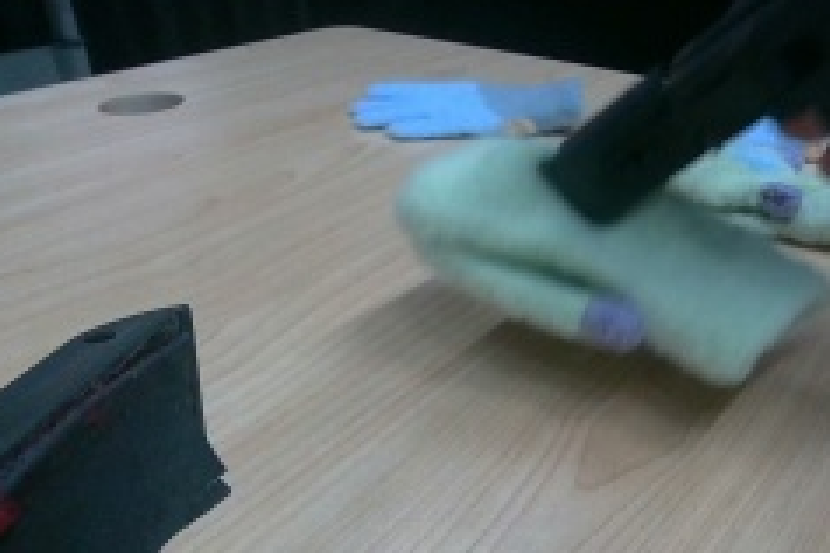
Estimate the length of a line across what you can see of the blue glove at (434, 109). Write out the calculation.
Real size ≈ 12.9 cm
Opposite edges: (351, 111), (579, 107)
Apparent size = √((579 − 351)² + (111 − 107)²) = 228 px
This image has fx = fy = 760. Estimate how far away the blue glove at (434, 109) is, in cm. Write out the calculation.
Distance = focal length × real size / apparent size = 760 × 12.9 / 228 = 43.0 cm
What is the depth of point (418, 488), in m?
0.187
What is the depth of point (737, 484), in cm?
19.0
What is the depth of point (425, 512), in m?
0.181
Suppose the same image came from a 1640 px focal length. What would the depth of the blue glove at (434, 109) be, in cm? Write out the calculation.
Distance = focal length × real size / apparent size = 1640 × 12.9 / 228 = 92.8 cm
